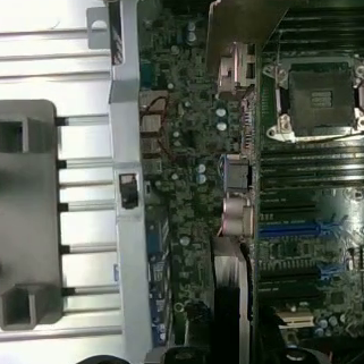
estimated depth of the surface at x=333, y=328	0.400 metres.
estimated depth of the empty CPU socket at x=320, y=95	0.394 metres.
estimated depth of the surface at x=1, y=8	0.420 metres.
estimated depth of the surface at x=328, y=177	0.396 metres.
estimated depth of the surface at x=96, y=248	0.425 metres.
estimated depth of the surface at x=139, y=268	0.253 metres.
